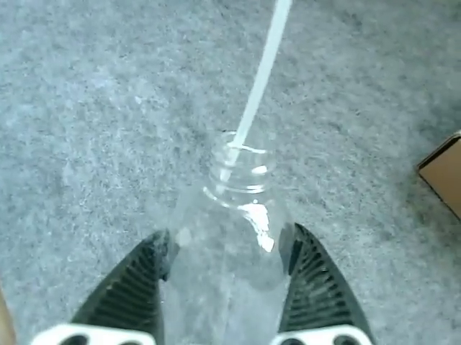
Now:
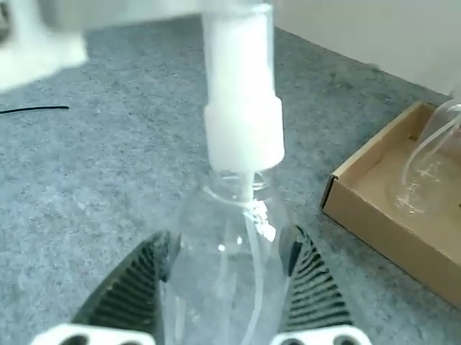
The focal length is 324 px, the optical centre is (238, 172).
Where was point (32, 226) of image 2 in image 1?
[80, 111]
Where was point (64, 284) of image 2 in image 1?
[111, 188]
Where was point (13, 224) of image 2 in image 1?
[59, 105]
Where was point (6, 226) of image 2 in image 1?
[51, 106]
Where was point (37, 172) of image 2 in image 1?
[88, 45]
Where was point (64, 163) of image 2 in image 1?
[120, 41]
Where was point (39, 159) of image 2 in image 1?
[92, 30]
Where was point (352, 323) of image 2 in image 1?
on the gripper
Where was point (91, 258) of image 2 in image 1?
[142, 165]
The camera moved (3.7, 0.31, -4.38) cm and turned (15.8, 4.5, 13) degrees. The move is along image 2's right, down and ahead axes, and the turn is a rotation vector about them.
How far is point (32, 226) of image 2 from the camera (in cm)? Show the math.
In image 1: (80, 111)
Lens distortion: small
Corrected for the turn = (80, 111) rotated by (-15.8, -4.5, -13) degrees = (47, 241)
Parallax in x = 47 - 32 = 15 px
Pixels from centre = 47 - 238 = -191 px
Depth = (focal length · move right - pixels from centre · move ahead) / parallax = (324 · 3.7 - (-191) · (-4.38)) / 15 = (1198.8 - 836.58) / 15 = 362.22 / 15 = 24.1 cm
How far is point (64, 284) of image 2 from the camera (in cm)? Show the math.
In image 1: (111, 188)
Lens distortion: small
Corrected for the turn = (111, 188) rotated by (-15.8, -4.5, -13) degrees = (89, 318)
Parallax in y = 318 - 284 = 34 px
Pixels from centre = 318 - 172 = 146 px
Depth = (focal length · move down - pixels from centre · move ahead) / parallax = (324 · 0.31 - 146 · (-4.38)) / 34 = (100.44 - (-639.48)) / 34 = 739.92 / 34 = 21.8 cm
